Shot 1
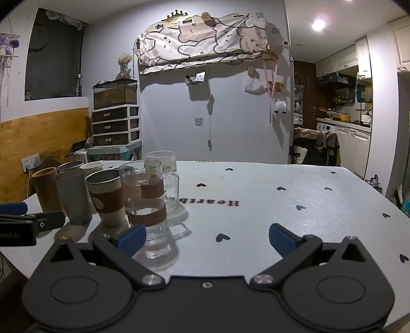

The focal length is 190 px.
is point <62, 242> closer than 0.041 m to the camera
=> no
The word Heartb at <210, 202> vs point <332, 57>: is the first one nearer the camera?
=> yes
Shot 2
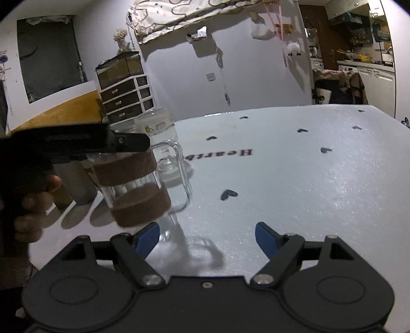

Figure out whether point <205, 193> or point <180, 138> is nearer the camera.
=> point <205, 193>
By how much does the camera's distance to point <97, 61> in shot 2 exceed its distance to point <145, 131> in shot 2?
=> ~0.88 m
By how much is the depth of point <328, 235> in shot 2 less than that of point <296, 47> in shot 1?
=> 1.96 m
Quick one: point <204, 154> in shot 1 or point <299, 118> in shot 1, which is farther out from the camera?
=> point <299, 118> in shot 1
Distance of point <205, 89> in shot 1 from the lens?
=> ~1.26 m
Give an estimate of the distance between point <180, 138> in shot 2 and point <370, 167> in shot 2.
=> ~0.50 m
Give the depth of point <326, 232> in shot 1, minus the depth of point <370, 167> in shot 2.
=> 0.08 m
